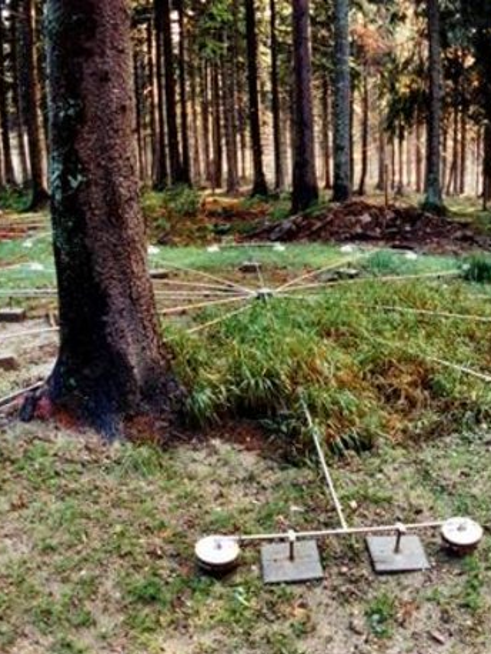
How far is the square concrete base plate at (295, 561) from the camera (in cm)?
307.4
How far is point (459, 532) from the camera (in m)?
3.153
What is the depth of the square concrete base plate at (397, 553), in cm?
313.1
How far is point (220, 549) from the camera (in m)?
3.055
